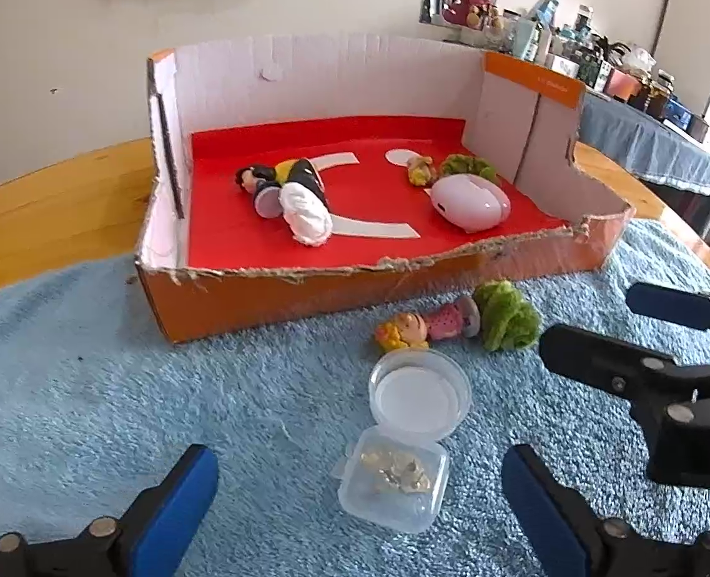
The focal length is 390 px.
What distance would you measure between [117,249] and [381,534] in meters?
0.230

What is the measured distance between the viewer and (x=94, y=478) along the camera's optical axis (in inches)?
4.36

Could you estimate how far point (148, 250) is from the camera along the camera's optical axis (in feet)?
0.461

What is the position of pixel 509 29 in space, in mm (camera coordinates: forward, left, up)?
(996, -503, 894)

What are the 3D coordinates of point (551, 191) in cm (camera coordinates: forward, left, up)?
(27.2, -15.5, 8.2)

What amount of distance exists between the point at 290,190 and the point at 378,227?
60mm

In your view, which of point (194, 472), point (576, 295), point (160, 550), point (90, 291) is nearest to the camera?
point (160, 550)

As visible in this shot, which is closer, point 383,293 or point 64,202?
point 383,293

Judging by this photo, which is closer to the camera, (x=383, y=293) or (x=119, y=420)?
(x=119, y=420)

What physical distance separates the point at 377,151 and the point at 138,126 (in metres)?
1.121

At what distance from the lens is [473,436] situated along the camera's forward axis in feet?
0.461

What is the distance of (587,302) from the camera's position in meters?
0.206

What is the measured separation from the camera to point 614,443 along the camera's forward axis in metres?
0.137

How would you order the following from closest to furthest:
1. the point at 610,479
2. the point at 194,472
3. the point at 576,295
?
the point at 194,472, the point at 610,479, the point at 576,295

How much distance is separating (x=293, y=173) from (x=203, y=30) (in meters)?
1.114

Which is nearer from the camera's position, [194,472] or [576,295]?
[194,472]

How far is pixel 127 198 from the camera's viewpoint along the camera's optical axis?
0.895ft

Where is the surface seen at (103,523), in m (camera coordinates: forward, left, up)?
(0.060, 0.058, -0.050)

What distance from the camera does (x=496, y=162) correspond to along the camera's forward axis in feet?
1.074

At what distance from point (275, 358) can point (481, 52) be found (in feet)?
1.087

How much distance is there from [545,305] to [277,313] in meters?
0.147

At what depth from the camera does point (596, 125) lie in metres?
0.745

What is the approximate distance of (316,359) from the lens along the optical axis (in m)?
0.162
